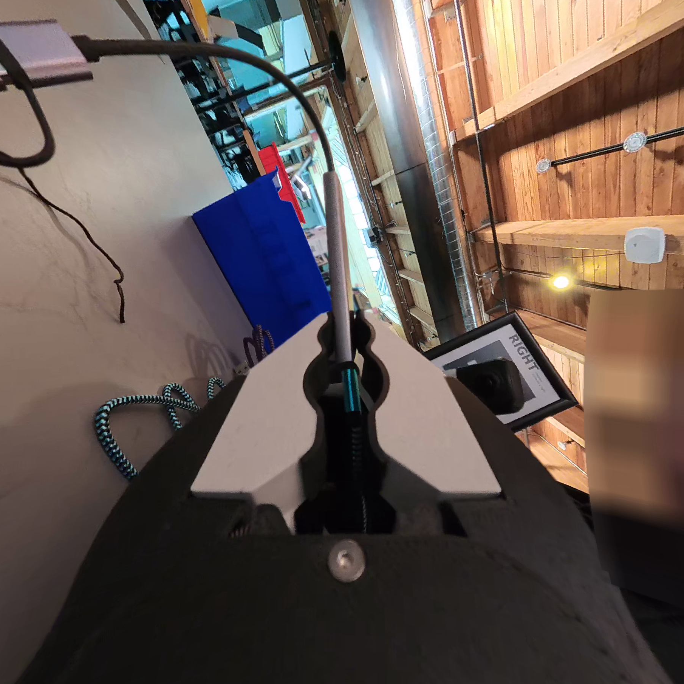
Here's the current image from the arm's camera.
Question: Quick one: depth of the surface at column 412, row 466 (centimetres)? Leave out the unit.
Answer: 6.7

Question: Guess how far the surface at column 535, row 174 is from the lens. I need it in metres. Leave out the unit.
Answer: 3.314

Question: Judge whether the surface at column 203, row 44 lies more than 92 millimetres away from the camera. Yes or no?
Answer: yes

